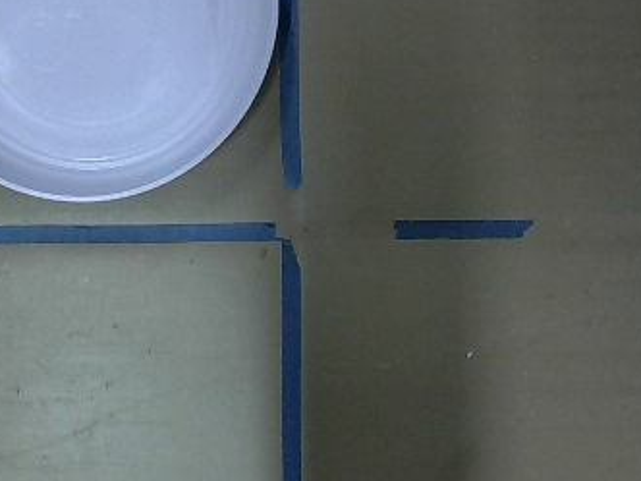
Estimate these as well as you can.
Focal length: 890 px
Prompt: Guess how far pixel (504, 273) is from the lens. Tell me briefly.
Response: The z-distance from the camera to pixel (504, 273) is 19.5 in.

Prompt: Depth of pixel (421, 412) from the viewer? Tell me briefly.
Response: The distance from the camera to pixel (421, 412) is 19.7 in.

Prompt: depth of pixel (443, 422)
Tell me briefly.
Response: The z-distance from the camera to pixel (443, 422) is 19.7 in.

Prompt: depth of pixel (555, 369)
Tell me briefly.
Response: Looking through the camera, pixel (555, 369) is about 19.8 in away.

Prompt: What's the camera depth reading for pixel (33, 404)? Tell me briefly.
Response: From the viewpoint of this photo, pixel (33, 404) is 19.1 in away.

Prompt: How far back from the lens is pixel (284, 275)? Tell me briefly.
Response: The range from the camera to pixel (284, 275) is 19.2 in.

